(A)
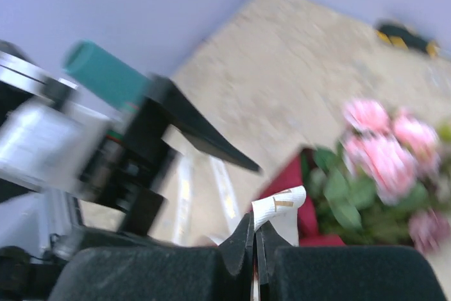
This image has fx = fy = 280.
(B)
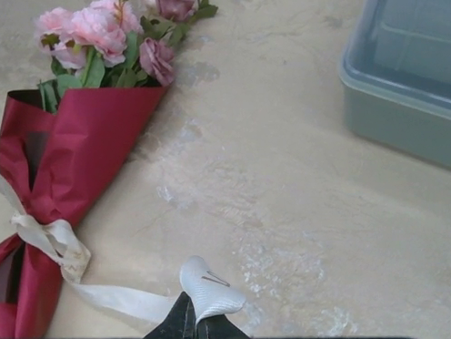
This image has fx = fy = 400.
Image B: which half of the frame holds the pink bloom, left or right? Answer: left
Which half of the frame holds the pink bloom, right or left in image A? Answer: right
